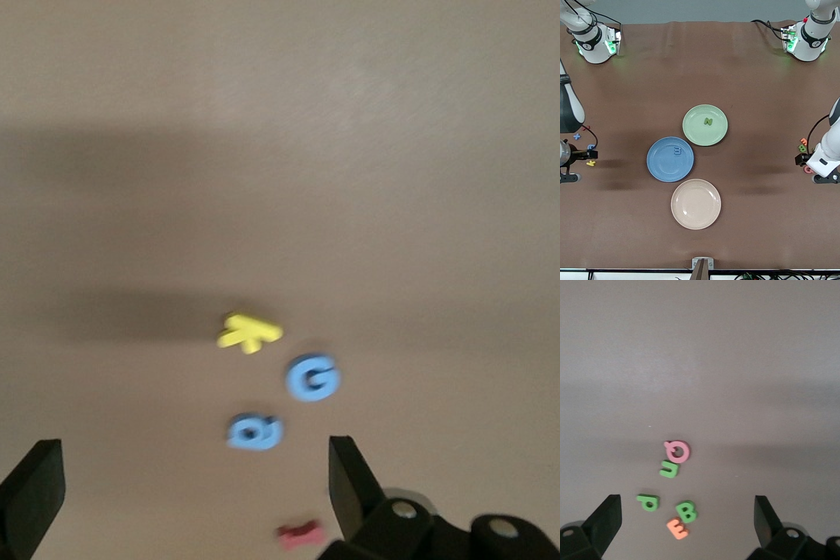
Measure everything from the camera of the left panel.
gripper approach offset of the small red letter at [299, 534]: 155mm
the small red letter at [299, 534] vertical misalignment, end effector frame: 149mm down
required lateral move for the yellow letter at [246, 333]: Right
